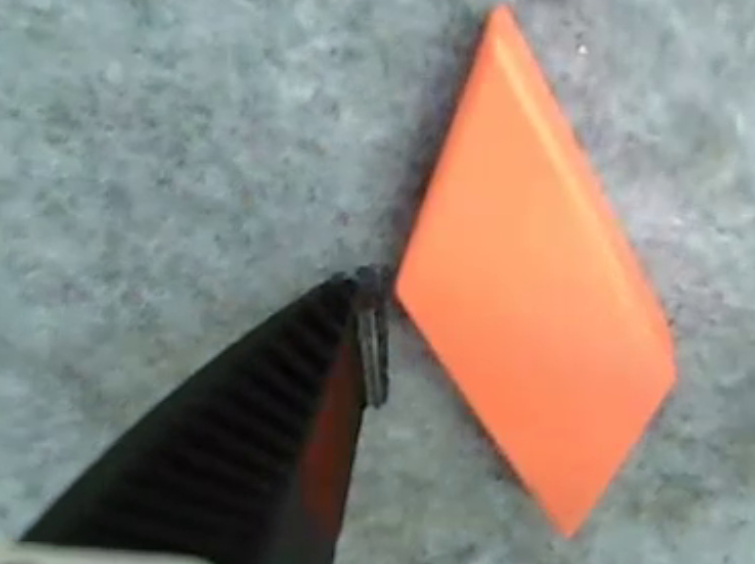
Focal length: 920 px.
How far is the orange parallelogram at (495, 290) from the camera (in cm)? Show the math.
Actual span ≈ 2.6 cm
Edges: (420, 330), (621, 225)
Apparent span = √((621 - 420)² + (330 - 225)²) = 227 px
Depth = focal length · actual span / apparent span = 920 · 2.6 / 227 = 10.5 cm
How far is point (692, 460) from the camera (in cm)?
12.7
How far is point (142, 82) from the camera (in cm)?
10.5
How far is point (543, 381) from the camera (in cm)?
10.9
